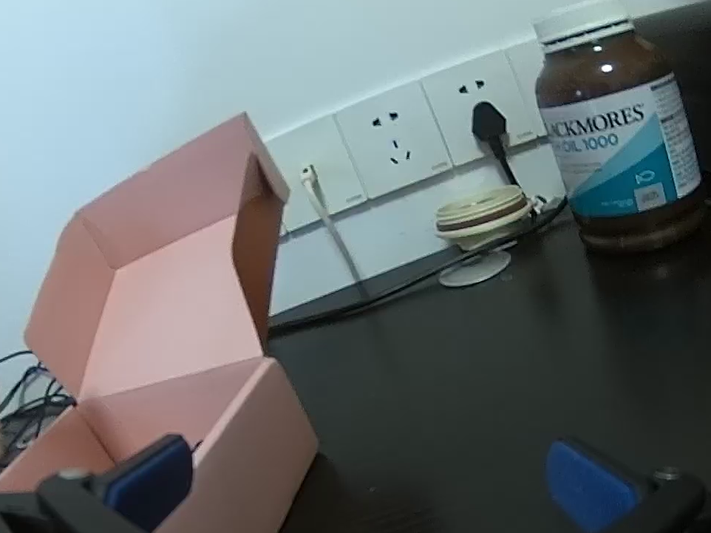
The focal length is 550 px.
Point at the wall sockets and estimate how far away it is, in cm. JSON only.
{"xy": [400, 143], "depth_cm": 49.3}
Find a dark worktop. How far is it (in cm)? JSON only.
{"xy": [548, 339], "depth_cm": 29.3}
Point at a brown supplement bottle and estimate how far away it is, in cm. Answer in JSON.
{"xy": [622, 132], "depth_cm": 29.5}
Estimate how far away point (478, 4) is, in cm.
44.7
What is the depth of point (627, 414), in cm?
21.0
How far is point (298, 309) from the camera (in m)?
0.530
